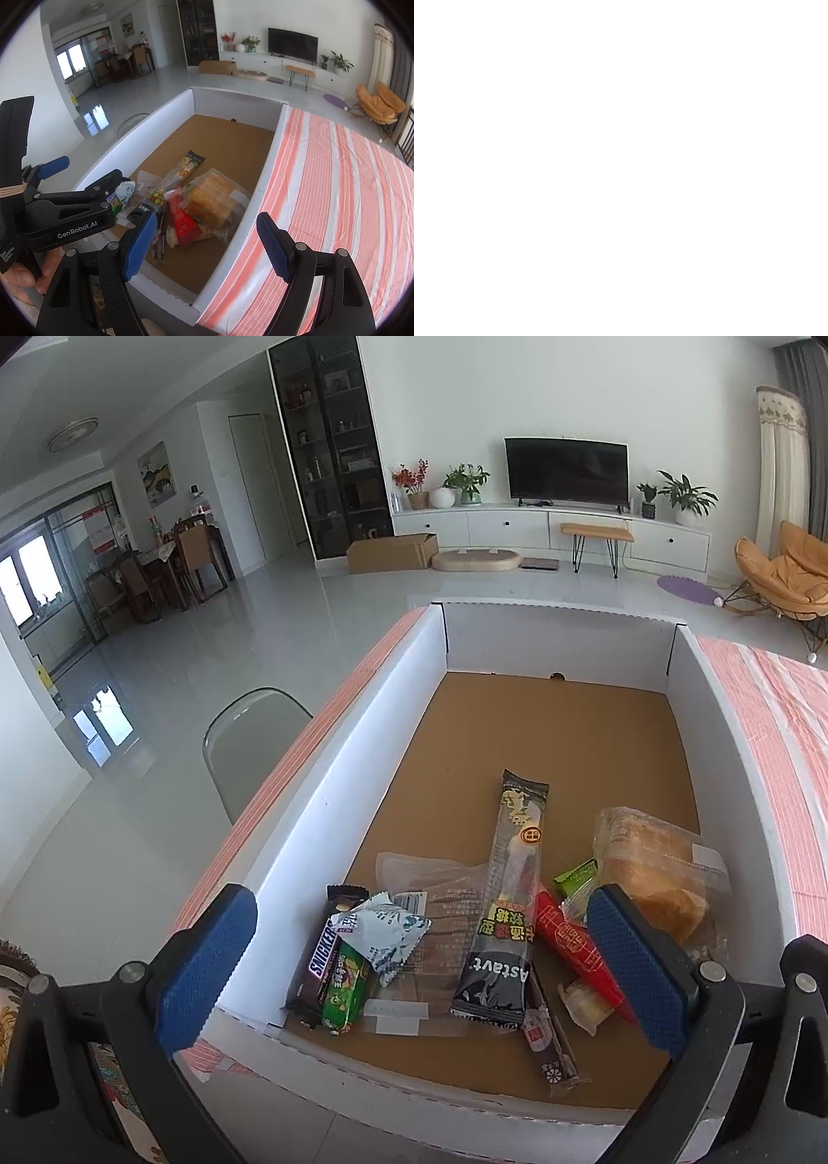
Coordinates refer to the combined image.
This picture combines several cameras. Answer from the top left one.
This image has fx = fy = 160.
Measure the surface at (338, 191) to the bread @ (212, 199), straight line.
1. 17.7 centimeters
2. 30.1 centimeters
2.

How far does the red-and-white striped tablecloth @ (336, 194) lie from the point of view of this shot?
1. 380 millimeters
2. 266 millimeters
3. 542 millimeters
2.

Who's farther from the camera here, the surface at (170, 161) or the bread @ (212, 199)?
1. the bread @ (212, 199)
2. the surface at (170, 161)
2.

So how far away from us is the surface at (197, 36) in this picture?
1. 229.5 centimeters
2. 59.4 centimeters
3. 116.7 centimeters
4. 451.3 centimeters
1.

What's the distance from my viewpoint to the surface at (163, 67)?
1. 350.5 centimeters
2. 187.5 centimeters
1.

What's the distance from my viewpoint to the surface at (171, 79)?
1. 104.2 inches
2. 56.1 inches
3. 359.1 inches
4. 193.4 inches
1.

